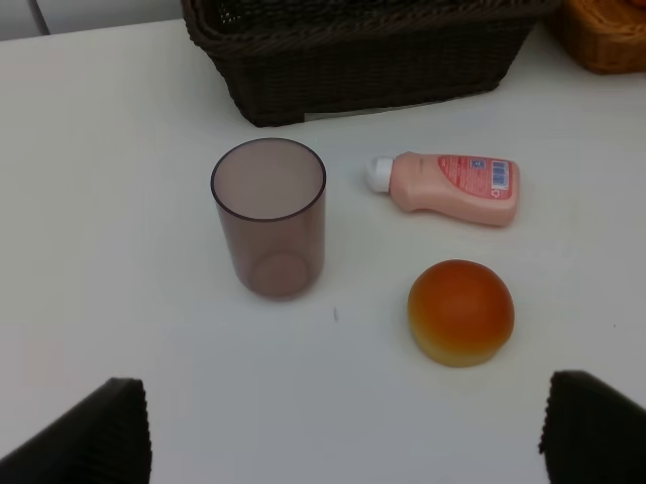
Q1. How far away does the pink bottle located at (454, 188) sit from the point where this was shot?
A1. 450 millimeters

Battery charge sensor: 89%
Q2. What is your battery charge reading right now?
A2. It reads 89%.

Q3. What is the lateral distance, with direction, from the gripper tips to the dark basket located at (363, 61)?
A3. right: 27 millimeters

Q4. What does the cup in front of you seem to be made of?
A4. It seems to be made of translucent plastic.

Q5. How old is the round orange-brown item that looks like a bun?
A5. I can't tell its age from the photo.

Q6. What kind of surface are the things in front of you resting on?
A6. They are resting on a plain white surface, like a tabletop.

